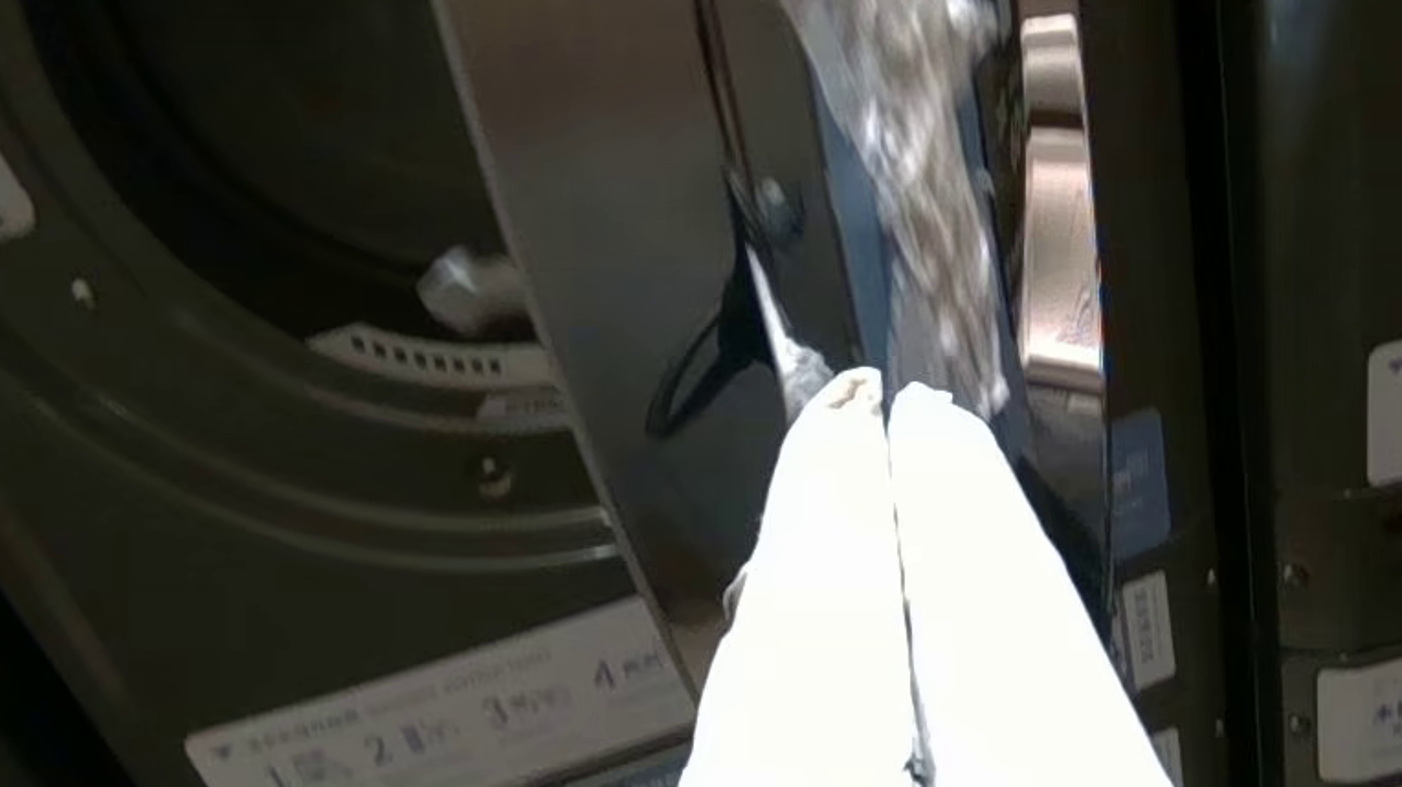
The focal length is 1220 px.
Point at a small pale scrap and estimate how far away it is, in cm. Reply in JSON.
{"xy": [461, 287], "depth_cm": 61.7}
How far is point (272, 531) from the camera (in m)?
0.616
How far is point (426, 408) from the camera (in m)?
0.636
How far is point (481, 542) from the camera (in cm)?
65.1
